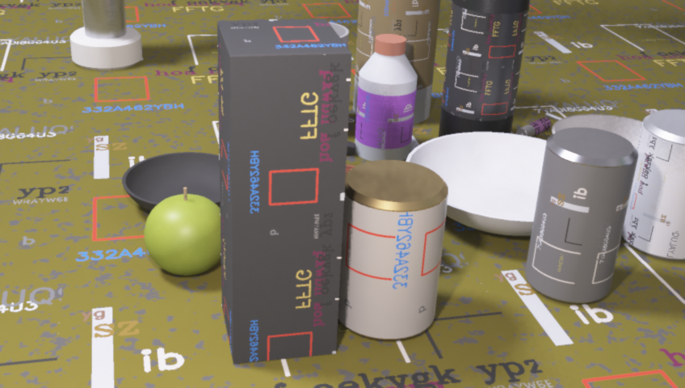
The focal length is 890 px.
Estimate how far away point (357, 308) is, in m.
0.620
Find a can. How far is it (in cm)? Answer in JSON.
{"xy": [580, 214], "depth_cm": 64.4}
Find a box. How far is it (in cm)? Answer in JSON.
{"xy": [281, 184], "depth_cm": 54.4}
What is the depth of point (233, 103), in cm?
51.4
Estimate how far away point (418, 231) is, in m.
0.589
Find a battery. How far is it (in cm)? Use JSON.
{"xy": [535, 128], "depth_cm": 96.7}
